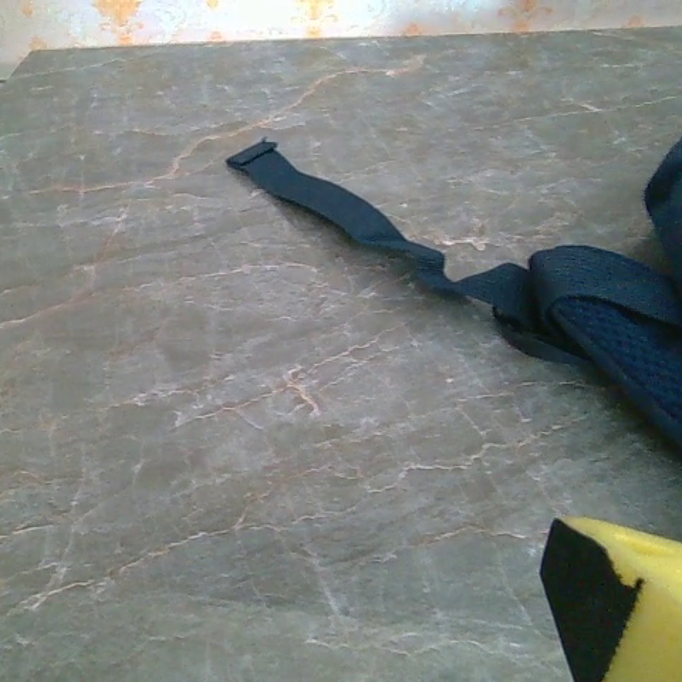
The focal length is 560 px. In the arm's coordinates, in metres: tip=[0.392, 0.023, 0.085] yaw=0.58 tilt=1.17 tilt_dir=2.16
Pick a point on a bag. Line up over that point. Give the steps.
Bag: at (586, 304)
Going straight down, the gripper lands at: (281, 652)
Offset right in the image ≈ 0.102 m
Offset up in the image ≈ 0.091 m
Image right, in the arm's axes = (cos(yaw), sin(yaw)) = (cos(0.58), sin(0.58)) = (0.836, 0.548)
Image up, in the arm's axes = (-sin(yaw), cos(yaw)) = (-0.548, 0.836)
Move = offset right × image right + offset up × image up = 0.102 × (0.836, 0.548) + 0.091 × (-0.548, 0.836) = (0.035, 0.132) m
New position = tip + move = (0.392, 0.023) + (0.035, 0.132) = (0.427, 0.155) m
Length of the move = √(0.035² + 0.132²) = 0.137 m
Lined up already (within 0.02 m)? 0.137 ≥ 0.02, so no
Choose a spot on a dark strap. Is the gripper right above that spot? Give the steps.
Dark strap: at (523, 294)
Going straight down, the gripper lands at: (281, 652)
Offset right in the image ≈ 0.092 m
Offset up in the image ≈ 0.111 m
Image right, in the arm's axes = (cos(yaw), sin(yaw)) = (cos(0.58), sin(0.58)) = (0.836, 0.548)
Image up, in the arm's axes = (-sin(yaw), cos(yaw)) = (-0.548, 0.836)
Move = offset right × image right + offset up × image up = 0.092 × (0.836, 0.548) + 0.111 × (-0.548, 0.836) = (0.016, 0.143) m
New position = tip + move = (0.392, 0.023) + (0.016, 0.143) = (0.408, 0.166) m
Length of the move = √(0.016² + 0.143²) = 0.144 m
Lined up (within 0.02 m)? 0.144 ≥ 0.02, so no
